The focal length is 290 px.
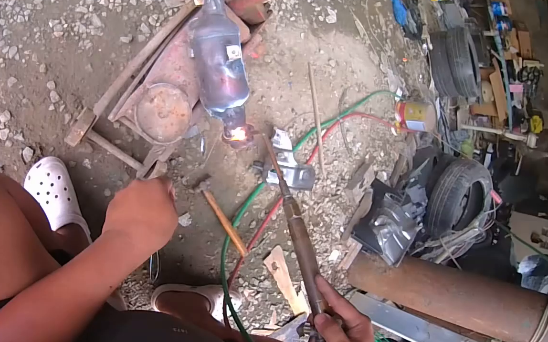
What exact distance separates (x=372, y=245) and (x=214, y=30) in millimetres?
1047

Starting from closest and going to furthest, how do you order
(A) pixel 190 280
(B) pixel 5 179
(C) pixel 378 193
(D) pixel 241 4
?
1. (B) pixel 5 179
2. (D) pixel 241 4
3. (A) pixel 190 280
4. (C) pixel 378 193

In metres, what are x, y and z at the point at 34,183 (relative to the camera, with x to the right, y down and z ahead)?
(-0.496, 0.011, 0.465)

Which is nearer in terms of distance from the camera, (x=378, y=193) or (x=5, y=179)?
(x=5, y=179)

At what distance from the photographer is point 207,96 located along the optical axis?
1.821ft

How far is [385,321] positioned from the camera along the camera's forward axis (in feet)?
3.965

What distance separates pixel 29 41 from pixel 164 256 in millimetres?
668

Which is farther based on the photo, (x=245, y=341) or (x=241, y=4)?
(x=241, y=4)

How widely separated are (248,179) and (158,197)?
0.582 meters

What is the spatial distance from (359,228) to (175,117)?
951mm

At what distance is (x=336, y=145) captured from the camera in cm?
121.8

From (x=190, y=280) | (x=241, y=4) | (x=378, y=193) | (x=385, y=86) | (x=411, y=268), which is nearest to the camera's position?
(x=241, y=4)

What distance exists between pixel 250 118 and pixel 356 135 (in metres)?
0.622

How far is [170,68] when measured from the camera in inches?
21.58

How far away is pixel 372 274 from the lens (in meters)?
1.264

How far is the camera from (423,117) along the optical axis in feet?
4.868

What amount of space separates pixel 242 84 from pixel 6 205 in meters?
0.459

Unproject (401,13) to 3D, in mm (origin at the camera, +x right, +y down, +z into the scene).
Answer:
(962, -1128, 1743)

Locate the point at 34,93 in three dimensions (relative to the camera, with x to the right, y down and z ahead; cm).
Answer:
(-51.7, -19.8, 47.8)

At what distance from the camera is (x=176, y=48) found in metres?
0.556

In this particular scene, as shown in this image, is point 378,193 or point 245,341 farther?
point 378,193

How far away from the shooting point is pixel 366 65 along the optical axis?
1.390 m

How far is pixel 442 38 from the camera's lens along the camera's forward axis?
1984mm
